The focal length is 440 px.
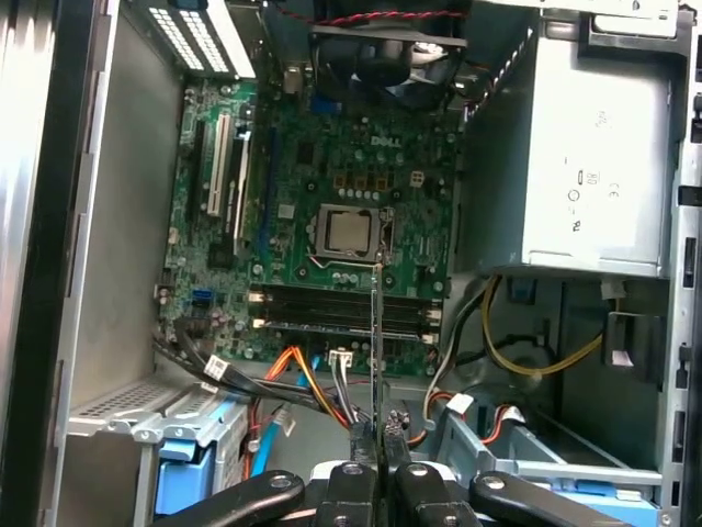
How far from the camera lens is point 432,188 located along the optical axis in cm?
38.3

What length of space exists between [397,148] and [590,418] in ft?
0.87

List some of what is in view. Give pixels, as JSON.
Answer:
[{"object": "ram", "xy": [375, 331]}]

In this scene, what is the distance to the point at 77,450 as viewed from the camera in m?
0.23

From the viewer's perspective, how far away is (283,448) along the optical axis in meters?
0.39

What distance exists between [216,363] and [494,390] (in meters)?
0.24

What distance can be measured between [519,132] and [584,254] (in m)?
0.08

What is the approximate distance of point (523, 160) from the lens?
249 mm

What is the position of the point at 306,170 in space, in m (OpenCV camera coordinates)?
(-0.038, -0.087, 0.382)

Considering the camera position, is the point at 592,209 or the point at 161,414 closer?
the point at 592,209

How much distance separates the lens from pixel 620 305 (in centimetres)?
29.4

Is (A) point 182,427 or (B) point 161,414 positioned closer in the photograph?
(A) point 182,427

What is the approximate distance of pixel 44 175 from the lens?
0.22m

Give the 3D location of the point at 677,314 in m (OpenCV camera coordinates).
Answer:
(0.175, 0.024, 0.229)

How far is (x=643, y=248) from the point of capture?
0.24 meters

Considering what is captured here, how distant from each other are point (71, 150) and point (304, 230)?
190 mm

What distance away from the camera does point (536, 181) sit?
241 mm
